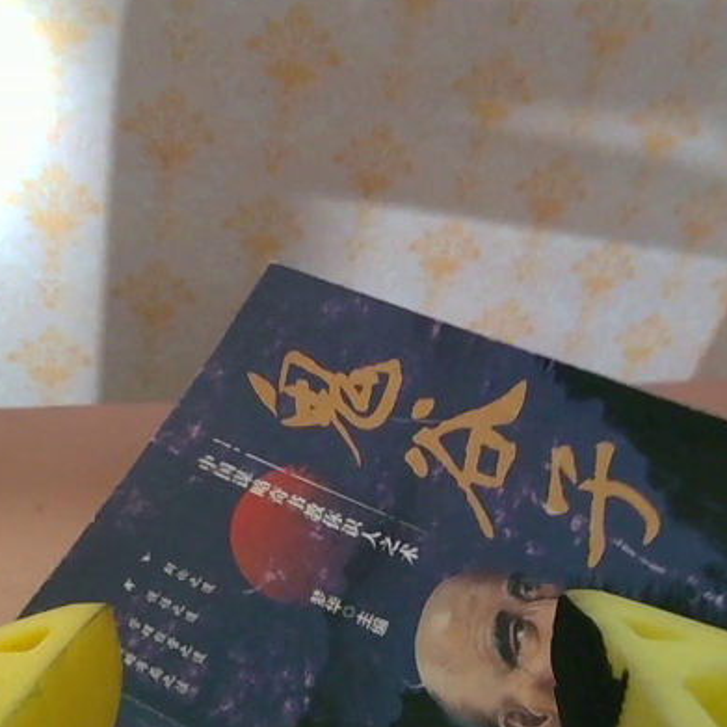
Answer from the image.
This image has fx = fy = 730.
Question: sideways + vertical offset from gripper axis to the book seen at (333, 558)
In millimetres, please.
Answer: Left by 3 millimetres / down by 68 millimetres.

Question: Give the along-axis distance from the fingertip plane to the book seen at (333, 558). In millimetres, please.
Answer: 92 millimetres.

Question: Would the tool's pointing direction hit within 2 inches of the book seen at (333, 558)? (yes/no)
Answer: No.

